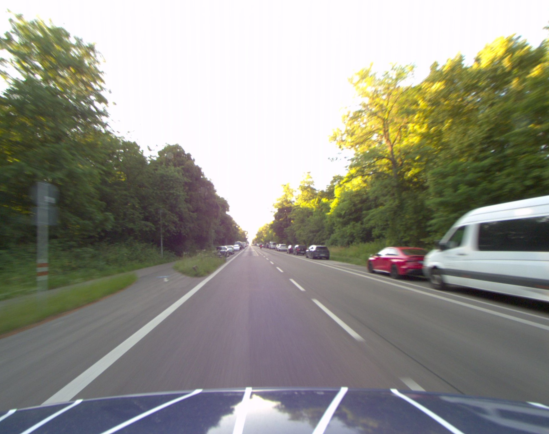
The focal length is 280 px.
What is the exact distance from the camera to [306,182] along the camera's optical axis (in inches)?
2981

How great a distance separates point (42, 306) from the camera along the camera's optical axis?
6286 mm

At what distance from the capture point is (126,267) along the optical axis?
19434mm

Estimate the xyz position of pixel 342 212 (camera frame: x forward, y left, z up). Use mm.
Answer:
(42354, -9557, 499)

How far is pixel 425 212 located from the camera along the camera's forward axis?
27247mm

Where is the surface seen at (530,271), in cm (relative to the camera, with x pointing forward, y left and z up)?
(664, -553, -124)

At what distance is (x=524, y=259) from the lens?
6.85 metres

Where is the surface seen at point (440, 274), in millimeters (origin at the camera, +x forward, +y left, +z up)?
(9608, -5317, -1924)

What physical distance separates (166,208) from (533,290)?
28.8 m

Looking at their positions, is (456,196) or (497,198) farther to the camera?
(497,198)

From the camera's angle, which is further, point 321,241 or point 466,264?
point 321,241

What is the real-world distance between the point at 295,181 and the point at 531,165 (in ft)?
193

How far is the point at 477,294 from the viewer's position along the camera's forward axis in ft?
26.6

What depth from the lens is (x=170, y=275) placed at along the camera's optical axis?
611 inches

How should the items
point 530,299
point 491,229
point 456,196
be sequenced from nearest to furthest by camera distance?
1. point 530,299
2. point 491,229
3. point 456,196

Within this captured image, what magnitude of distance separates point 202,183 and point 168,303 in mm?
30690

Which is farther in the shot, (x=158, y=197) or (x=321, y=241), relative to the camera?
(x=321, y=241)

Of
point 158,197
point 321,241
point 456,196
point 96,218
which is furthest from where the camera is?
point 321,241

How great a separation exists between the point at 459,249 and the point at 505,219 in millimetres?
1750

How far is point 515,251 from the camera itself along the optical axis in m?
7.38

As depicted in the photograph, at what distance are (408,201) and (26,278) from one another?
1134 inches

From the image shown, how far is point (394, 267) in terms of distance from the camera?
12.9 meters

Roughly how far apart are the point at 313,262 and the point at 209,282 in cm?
1316
